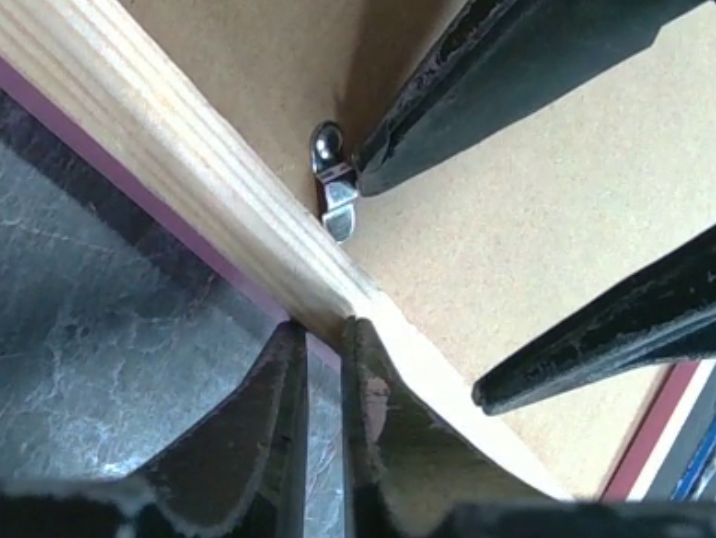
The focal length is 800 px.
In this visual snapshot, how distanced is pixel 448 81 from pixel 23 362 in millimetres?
81

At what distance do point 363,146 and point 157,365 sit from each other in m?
0.055

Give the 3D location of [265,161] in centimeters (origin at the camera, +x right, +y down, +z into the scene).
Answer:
(-1.6, -1.9, 13.5)

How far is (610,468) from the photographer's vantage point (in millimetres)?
292

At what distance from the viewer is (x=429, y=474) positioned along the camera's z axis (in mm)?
79

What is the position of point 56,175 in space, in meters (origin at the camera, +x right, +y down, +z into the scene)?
(-0.046, -0.014, 0.120)

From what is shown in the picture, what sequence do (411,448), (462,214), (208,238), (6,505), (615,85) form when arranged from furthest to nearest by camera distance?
(615,85)
(462,214)
(208,238)
(411,448)
(6,505)

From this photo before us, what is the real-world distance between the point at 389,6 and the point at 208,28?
0.131 feet

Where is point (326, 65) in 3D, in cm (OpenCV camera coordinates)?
(-0.6, -3.6, 13.9)

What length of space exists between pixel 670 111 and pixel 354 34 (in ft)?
0.446

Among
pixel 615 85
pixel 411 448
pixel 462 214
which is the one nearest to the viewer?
pixel 411 448

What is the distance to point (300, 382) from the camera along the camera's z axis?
109mm

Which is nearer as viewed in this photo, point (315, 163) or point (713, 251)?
point (713, 251)

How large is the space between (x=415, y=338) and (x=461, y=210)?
31 mm

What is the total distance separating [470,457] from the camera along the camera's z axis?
3.33 inches

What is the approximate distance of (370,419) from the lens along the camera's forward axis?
96mm

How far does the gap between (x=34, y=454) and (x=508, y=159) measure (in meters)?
0.120

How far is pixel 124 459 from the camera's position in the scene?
0.147 meters

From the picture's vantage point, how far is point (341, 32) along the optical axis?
0.139 metres

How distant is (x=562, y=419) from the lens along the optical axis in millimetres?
251

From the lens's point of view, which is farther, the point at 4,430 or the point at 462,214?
the point at 462,214

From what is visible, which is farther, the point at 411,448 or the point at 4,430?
the point at 4,430

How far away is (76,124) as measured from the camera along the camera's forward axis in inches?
3.97
